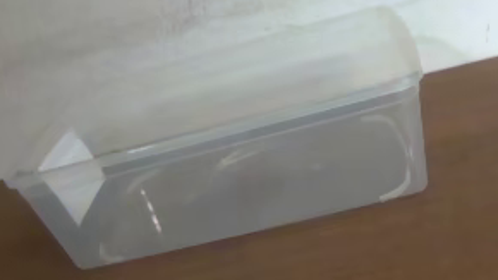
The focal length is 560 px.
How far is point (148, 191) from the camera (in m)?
0.419
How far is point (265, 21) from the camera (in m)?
0.590
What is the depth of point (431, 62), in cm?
61.1
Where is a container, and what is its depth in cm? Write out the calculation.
Location: (253, 138)
Edge pixels: (25, 197), (417, 95)
Size in the image = √((417 − 25)² + (197 − 95)²) = 405 px
True size ≈ 30.2 cm
Depth = focal length × true size / size in the image = 560 × 30.2 / 405 = 41.8 cm
